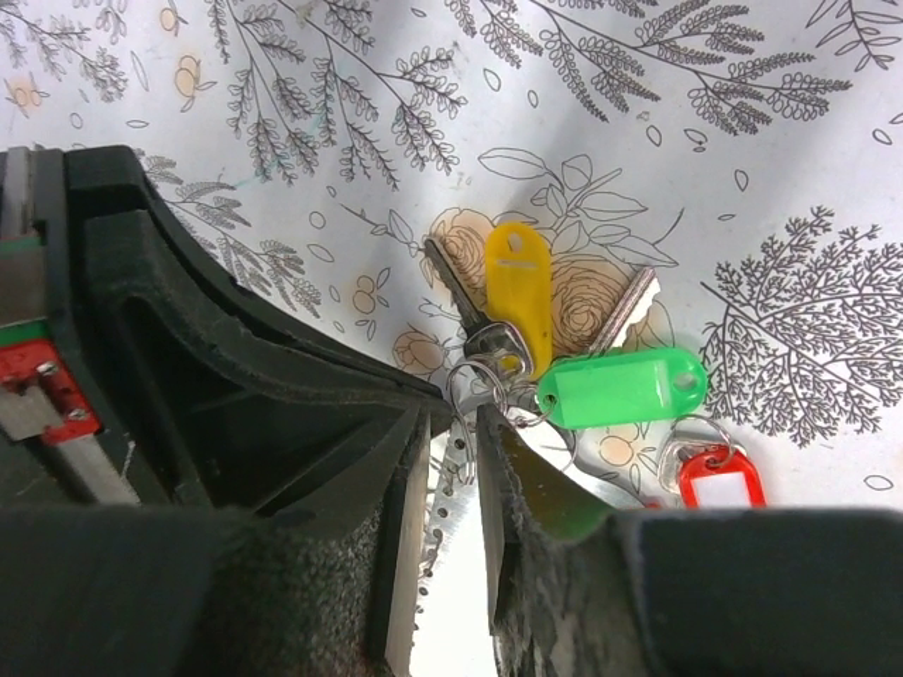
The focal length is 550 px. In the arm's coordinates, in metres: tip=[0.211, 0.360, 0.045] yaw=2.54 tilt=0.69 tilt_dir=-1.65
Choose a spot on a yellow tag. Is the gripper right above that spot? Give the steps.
Yellow tag: pixel (518, 257)
Spot straight below the gripper: (491, 377)
Gap right in the image: about 0.009 m
Gap up in the image: about 0.039 m
Image right, in the arm's axes = (cos(yaw), sin(yaw)) = (cos(2.54), sin(2.54)) = (-0.824, 0.566)
Image up, in the arm's axes = (-sin(yaw), cos(yaw)) = (-0.566, -0.824)
Move = gap right * image right + gap up * image up = 0.009 * (-0.824, 0.566) + 0.039 * (-0.566, -0.824) = (-0.029, -0.027) m
Target = tip + move = (0.211, 0.360) + (-0.029, -0.027) = (0.182, 0.333) m
Length of the move = sqrt((-0.029)^2 + (-0.027)^2) = 0.040 m
Lined up (within 0.02 m)? 0.040 >= 0.02, so no
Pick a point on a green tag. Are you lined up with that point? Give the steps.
Green tag: pixel (587, 391)
Spot straight below the gripper: (491, 377)
Gap right in the image: about 0.030 m
Gap up in the image: about 0.000 m
Image right, in the arm's axes = (cos(yaw), sin(yaw)) = (cos(2.54), sin(2.54)) = (-0.824, 0.566)
Image up, in the arm's axes = (-sin(yaw), cos(yaw)) = (-0.566, -0.824)
Move = gap right * image right + gap up * image up = 0.030 * (-0.824, 0.566) + 0.000 * (-0.566, -0.824) = (-0.025, 0.017) m
Target = tip + move = (0.211, 0.360) + (-0.025, 0.017) = (0.186, 0.377) m
Length of the move = sqrt((-0.025)^2 + 0.017^2) = 0.030 m
Lined up (within 0.02 m)? 0.030 >= 0.02, so no
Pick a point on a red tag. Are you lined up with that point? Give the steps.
Red tag: pixel (710, 485)
Spot straight below the gripper: (491, 377)
Gap right in the image: about 0.068 m
Gap up in the image: about -0.026 m
Image right, in the arm's axes = (cos(yaw), sin(yaw)) = (cos(2.54), sin(2.54)) = (-0.824, 0.566)
Image up, in the arm's axes = (-sin(yaw), cos(yaw)) = (-0.566, -0.824)
Move = gap right * image right + gap up * image up = 0.068 * (-0.824, 0.566) + (-0.026) * (-0.566, -0.824) = (-0.041, 0.060) m
Target = tip + move = (0.211, 0.360) + (-0.041, 0.060) = (0.170, 0.420) m
Length of the move = sqrt((-0.041)^2 + 0.060^2) = 0.073 m
Lined up (within 0.02 m)? 0.073 >= 0.02, so no
